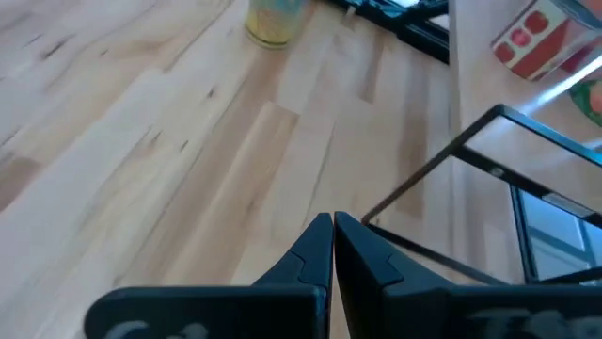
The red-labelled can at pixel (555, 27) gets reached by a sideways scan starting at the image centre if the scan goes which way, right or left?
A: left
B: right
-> B
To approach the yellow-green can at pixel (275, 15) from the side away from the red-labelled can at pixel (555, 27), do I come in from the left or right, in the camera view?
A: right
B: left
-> B
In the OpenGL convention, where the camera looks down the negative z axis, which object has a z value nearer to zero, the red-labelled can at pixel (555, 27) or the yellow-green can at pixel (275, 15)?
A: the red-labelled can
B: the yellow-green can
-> A
